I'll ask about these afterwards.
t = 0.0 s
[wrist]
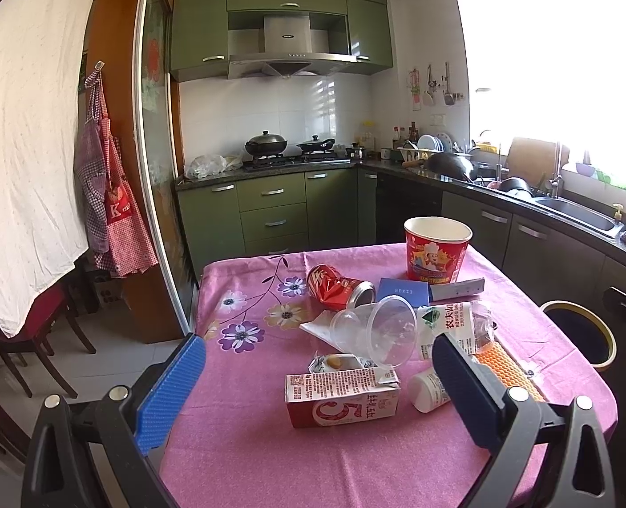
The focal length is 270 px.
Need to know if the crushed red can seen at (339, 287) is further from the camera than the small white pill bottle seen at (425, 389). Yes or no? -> yes
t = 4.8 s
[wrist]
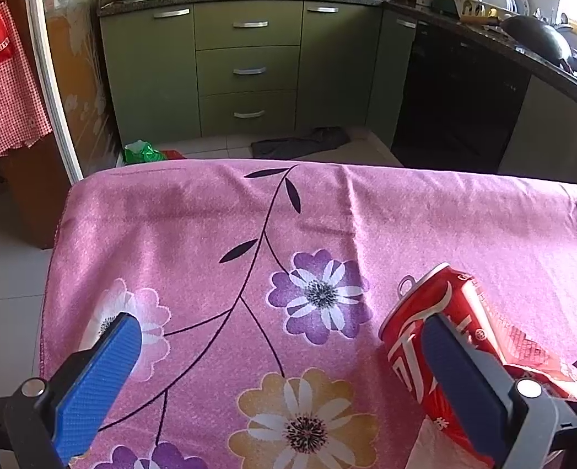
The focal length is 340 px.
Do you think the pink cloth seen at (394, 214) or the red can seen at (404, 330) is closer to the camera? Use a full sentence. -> Of the pink cloth seen at (394, 214) and the red can seen at (404, 330), the shallower in depth is the red can.
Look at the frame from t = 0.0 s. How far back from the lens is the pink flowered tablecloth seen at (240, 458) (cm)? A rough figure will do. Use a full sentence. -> Measured from the camera, the pink flowered tablecloth seen at (240, 458) is 21 cm away.
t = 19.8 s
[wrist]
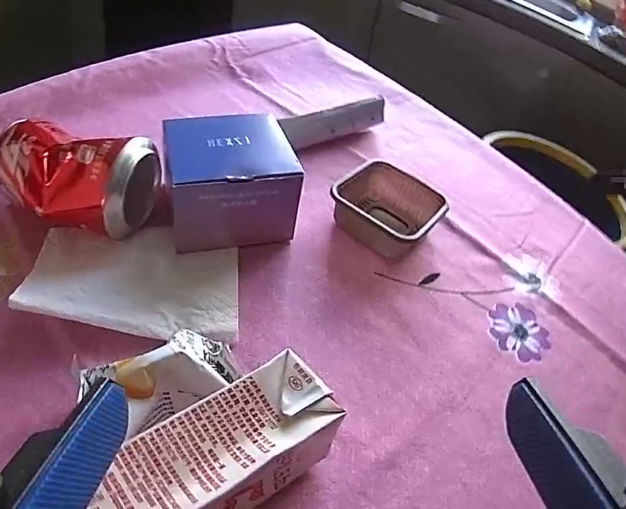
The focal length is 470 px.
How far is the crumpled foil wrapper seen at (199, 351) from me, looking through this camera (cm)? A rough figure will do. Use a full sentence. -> The scene depth at the crumpled foil wrapper seen at (199, 351) is 21 cm.
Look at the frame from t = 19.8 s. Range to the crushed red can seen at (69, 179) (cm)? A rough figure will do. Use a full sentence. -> The estimated depth of the crushed red can seen at (69, 179) from the camera is 24 cm.
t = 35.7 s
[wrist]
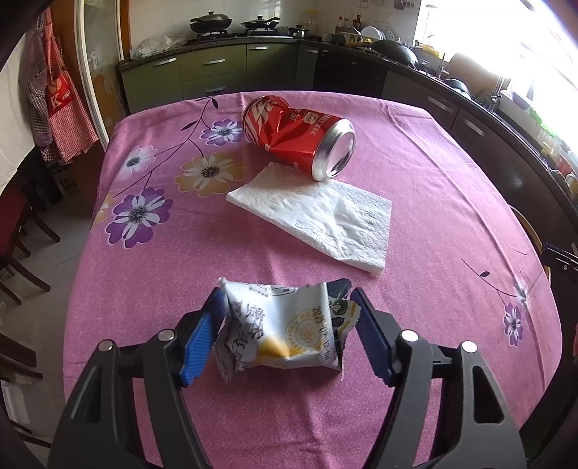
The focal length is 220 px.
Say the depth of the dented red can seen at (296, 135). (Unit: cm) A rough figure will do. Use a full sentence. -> The dented red can seen at (296, 135) appears at a camera distance of 18 cm.
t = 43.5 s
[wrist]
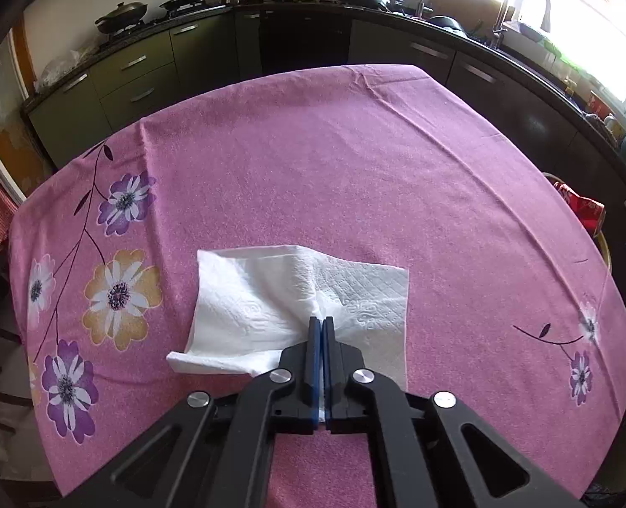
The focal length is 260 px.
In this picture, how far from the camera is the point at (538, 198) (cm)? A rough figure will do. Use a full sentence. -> From the look of it, the point at (538, 198) is 20 cm from the camera.
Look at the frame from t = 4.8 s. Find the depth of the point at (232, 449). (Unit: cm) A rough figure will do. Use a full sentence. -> The distance between the lens and the point at (232, 449) is 14 cm.
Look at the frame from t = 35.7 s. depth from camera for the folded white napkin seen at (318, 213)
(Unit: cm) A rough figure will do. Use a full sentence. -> Seen from the camera, the folded white napkin seen at (318, 213) lies at a depth of 17 cm.
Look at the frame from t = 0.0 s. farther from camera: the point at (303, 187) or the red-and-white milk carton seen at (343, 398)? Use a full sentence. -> Of the point at (303, 187) and the red-and-white milk carton seen at (343, 398), the one with the larger depth is the point at (303, 187).
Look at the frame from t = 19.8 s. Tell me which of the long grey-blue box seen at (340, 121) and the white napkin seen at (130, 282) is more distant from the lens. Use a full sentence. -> Of the long grey-blue box seen at (340, 121) and the white napkin seen at (130, 282), the one farther from the camera is the long grey-blue box.
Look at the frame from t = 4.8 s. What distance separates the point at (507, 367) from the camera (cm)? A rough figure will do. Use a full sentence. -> Looking through the camera, the point at (507, 367) is about 11 cm away.
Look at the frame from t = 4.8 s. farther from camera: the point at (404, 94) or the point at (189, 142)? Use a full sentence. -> Of the point at (404, 94) and the point at (189, 142), the one farther from the camera is the point at (189, 142).
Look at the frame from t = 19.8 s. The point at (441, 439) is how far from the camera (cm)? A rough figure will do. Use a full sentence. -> Looking through the camera, the point at (441, 439) is about 22 cm away.
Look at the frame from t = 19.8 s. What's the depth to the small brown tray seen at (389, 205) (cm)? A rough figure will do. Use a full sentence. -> The estimated depth of the small brown tray seen at (389, 205) from the camera is 35 cm.
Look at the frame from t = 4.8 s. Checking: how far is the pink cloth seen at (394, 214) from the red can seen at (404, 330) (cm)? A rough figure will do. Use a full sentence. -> The real-world distance between the pink cloth seen at (394, 214) and the red can seen at (404, 330) is approximately 12 cm.
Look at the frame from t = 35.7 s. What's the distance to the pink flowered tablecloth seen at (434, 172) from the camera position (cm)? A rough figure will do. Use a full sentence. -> The image puts the pink flowered tablecloth seen at (434, 172) at a depth of 25 cm.
